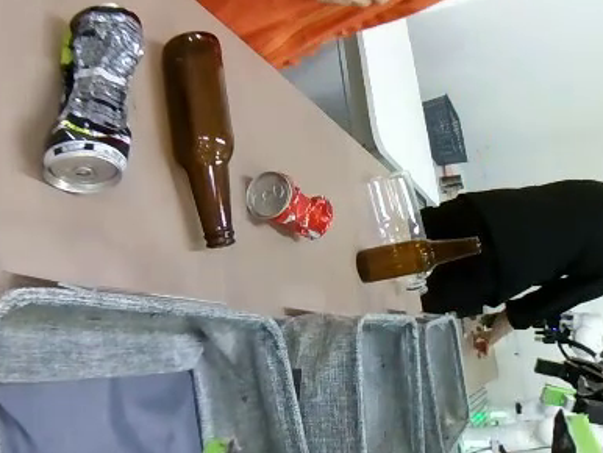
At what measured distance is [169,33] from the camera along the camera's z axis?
0.526 metres

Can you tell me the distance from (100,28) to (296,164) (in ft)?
1.329

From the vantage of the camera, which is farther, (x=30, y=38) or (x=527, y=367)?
(x=527, y=367)

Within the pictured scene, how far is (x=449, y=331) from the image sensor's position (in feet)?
3.605

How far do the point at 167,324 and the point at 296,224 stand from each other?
27.7 cm

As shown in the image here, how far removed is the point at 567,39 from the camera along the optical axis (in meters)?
2.539

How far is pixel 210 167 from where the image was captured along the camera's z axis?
488 millimetres

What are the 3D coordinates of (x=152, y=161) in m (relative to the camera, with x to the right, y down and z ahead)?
(-0.127, -0.056, 0.465)

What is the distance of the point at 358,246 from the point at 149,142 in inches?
19.62

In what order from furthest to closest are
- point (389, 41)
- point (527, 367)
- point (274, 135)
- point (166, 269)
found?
point (527, 367) → point (389, 41) → point (274, 135) → point (166, 269)

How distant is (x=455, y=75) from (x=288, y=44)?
2.438m

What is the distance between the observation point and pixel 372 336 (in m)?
0.761

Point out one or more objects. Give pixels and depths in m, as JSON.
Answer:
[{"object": "dark can", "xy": [92, 100], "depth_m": 0.350}, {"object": "red can", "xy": [291, 205], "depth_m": 0.603}, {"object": "brown bottle", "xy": [197, 100], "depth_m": 0.483}]

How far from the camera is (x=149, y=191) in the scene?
45.3 cm

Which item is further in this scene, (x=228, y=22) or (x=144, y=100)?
(x=228, y=22)

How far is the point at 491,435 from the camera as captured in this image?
2154mm

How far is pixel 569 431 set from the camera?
11.7cm

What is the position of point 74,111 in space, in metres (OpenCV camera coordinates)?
(-0.147, -0.076, 0.339)
